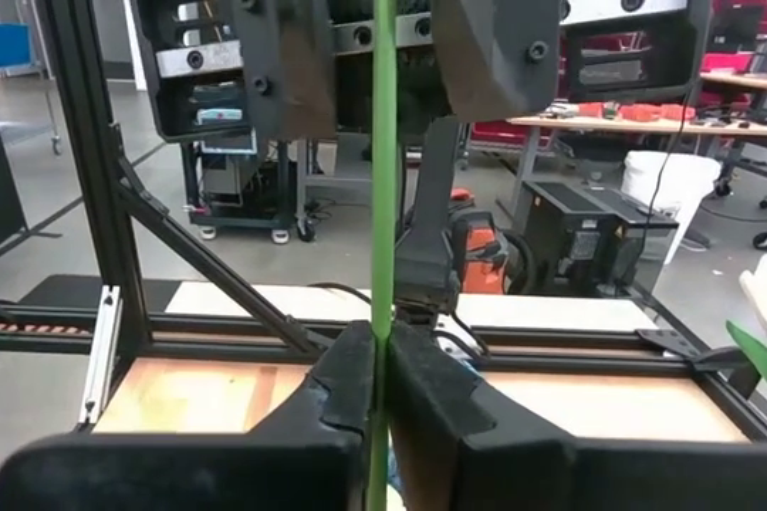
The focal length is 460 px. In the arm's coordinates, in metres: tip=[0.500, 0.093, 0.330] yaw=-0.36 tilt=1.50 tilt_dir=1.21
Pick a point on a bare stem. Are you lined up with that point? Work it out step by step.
Bare stem: at (378, 320)
Going straight down, the gripper lands at: (382, 335)
Offset right in the picture ≈ -0.001 m
Offset up in the picture ≈ 0.000 m
Picture right, in the arm's axes = (cos(yaw), sin(yaw)) = (cos(-0.36), sin(-0.36)) = (0.936, -0.352)
Picture up, in the arm's axes = (-sin(yaw), cos(yaw)) = (0.352, 0.936)
Move = offset right * picture right + offset up * picture up = -0.001 * (0.936, -0.352) + 0.000 * (0.352, 0.936) = (-0.001, 0.000) m
New position = tip + move = (0.500, 0.093) + (-0.001, 0.000) = (0.499, 0.093) m
Length of the move = sqrt((-0.001)^2 + 0.000^2) = 0.001 m
Lined up (within 0.02 m)? 0.001 < 0.02, so yes
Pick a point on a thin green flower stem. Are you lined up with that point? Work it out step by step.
Thin green flower stem: at (381, 169)
Going straight down, the gripper lands at: (382, 335)
Offset right in the picture ≈ 0.001 m
Offset up in the picture ≈ 0.010 m
Picture right, in the arm's axes = (cos(yaw), sin(yaw)) = (cos(-0.36), sin(-0.36)) = (0.936, -0.352)
Picture up, in the arm's axes = (-sin(yaw), cos(yaw)) = (0.352, 0.936)
Move = offset right * picture right + offset up * picture up = 0.001 * (0.936, -0.352) + 0.010 * (0.352, 0.936) = (0.004, 0.009) m
New position = tip + move = (0.500, 0.093) + (0.004, 0.009) = (0.504, 0.102) m
Length of the move = sqrt(0.004^2 + 0.009^2) = 0.010 m
Lined up (within 0.02 m)? 0.010 < 0.02, so yes
